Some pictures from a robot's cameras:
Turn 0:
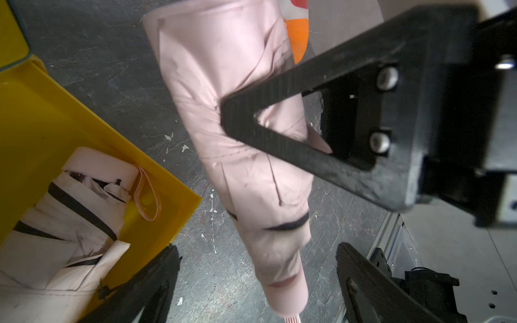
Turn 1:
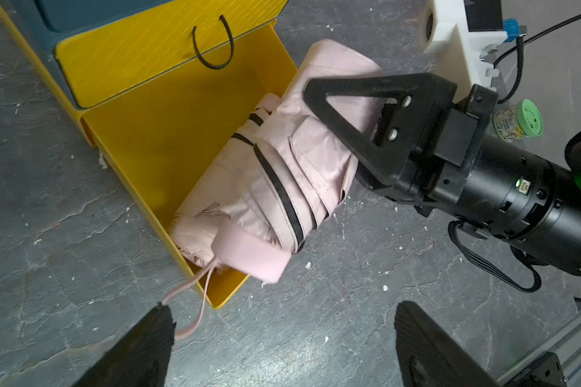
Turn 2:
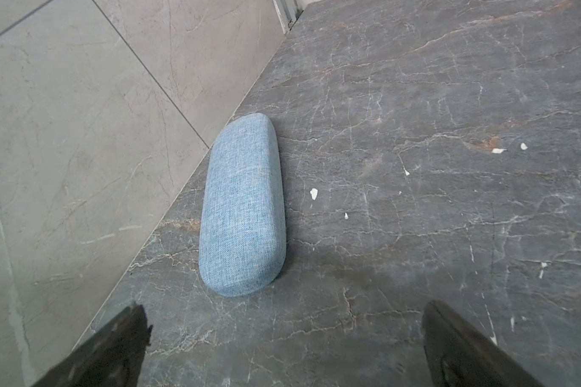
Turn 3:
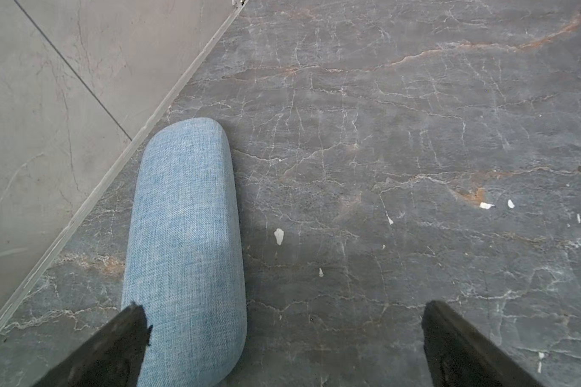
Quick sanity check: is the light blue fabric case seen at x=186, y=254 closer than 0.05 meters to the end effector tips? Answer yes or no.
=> no
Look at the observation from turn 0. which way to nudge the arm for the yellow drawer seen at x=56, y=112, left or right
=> left
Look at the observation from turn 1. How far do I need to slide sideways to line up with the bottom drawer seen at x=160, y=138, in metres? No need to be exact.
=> 0.12 meters left
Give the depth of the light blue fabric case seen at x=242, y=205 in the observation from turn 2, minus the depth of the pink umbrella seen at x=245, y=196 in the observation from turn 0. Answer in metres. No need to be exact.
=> 0.11 meters
